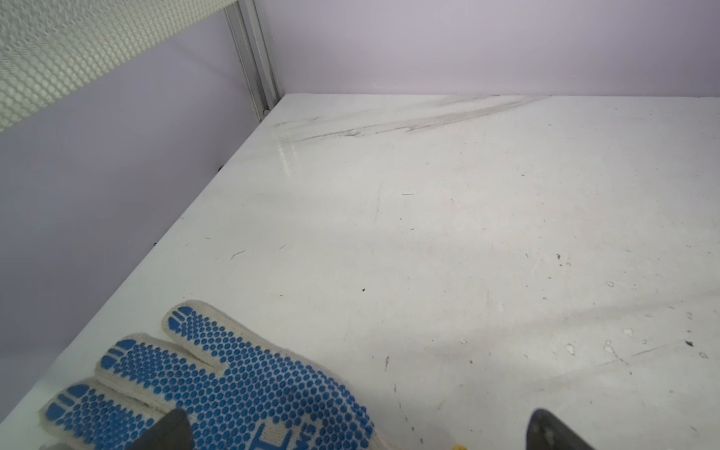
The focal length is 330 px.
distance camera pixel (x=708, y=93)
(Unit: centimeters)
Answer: around 34.6 cm
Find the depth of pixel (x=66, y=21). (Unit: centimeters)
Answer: around 11.6 cm
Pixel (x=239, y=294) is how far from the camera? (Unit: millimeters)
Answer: around 223 mm
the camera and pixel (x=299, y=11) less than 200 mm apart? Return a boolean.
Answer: false
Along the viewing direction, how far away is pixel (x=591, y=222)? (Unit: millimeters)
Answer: around 229 mm
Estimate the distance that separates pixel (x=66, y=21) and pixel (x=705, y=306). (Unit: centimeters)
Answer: around 31.4 cm
